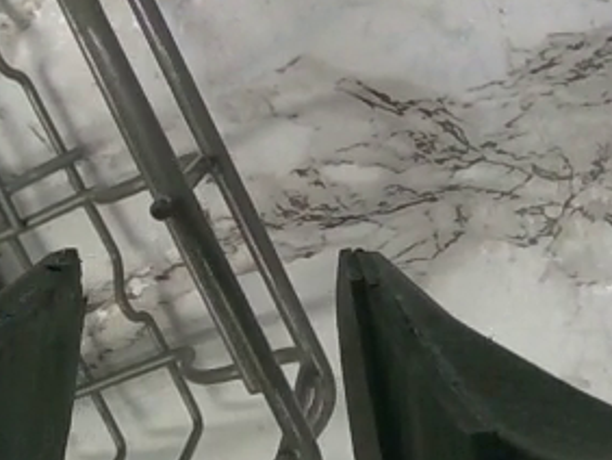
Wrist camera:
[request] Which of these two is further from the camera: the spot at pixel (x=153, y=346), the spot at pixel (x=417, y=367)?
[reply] spot at pixel (x=153, y=346)
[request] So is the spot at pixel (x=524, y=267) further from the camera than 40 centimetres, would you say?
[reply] Nope
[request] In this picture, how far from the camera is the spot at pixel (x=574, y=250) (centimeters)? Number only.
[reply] 25.7
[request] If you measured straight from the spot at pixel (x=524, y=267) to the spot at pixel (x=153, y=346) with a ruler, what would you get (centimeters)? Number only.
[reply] 12.1
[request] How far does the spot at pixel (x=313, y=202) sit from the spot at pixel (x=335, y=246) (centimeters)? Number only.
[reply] 1.5
